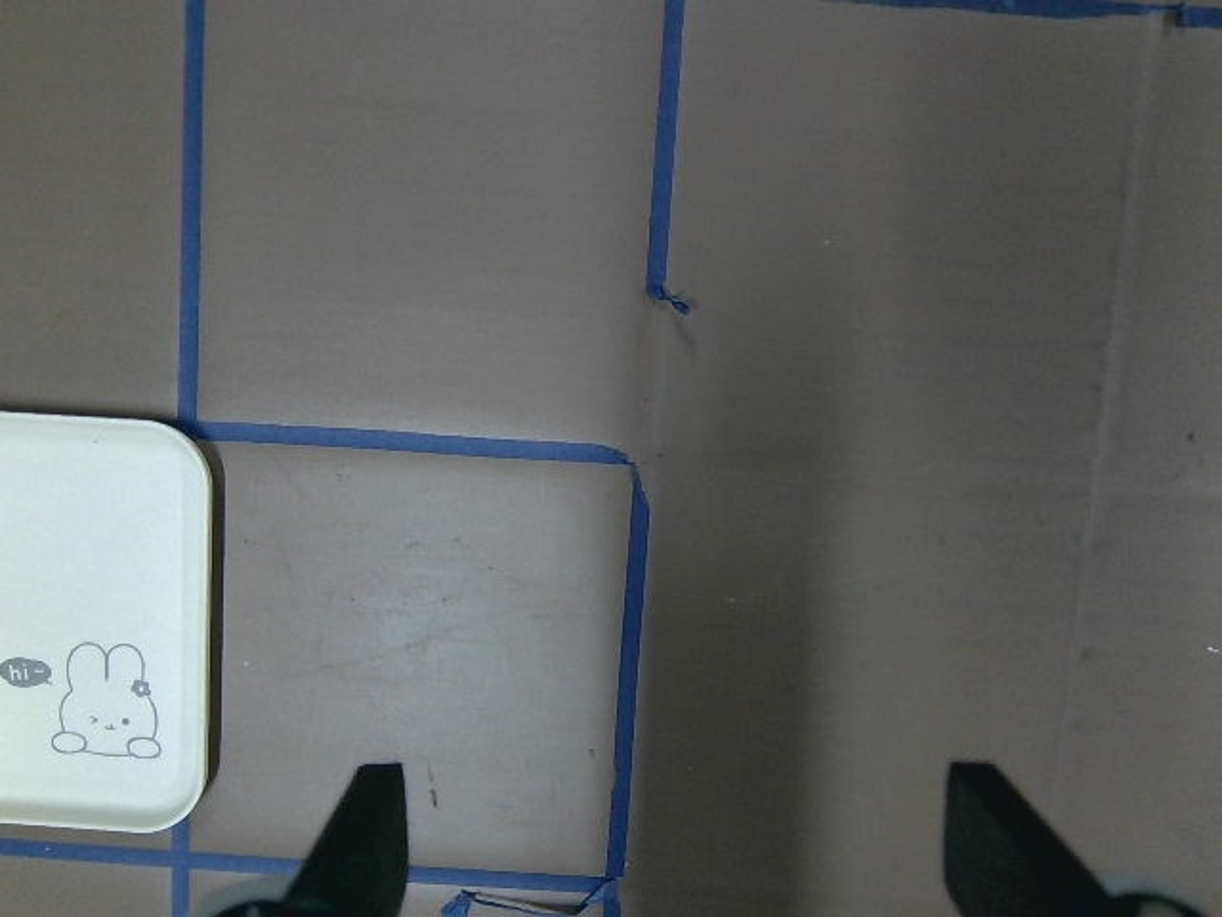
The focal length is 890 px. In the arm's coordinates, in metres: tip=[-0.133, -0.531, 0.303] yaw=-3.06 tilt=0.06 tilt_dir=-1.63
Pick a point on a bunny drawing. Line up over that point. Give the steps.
Bunny drawing: pixel (107, 715)
Going straight down, the gripper lands at: (639, 539)
Gap right in the picture ≈ -0.290 m
Gap up in the picture ≈ -0.092 m
Picture right, in the arm's axes = (cos(yaw), sin(yaw)) = (cos(-3.06), sin(-3.06)) = (-0.997, -0.082)
Picture up, in the arm's axes = (-sin(yaw), cos(yaw)) = (0.082, -0.997)
Move = gap right × picture right + gap up × picture up = -0.290 × (-0.997, -0.082) + (-0.092) × (0.082, -0.997) = (0.282, 0.116) m
Goal = tip + move = (-0.133, -0.531) + (0.282, 0.116) = (0.149, -0.415) m
Length of the move = √(0.282² + 0.116²) = 0.305 m
Lined up already (within 0.02 m)? 0.305 ≥ 0.02, so no
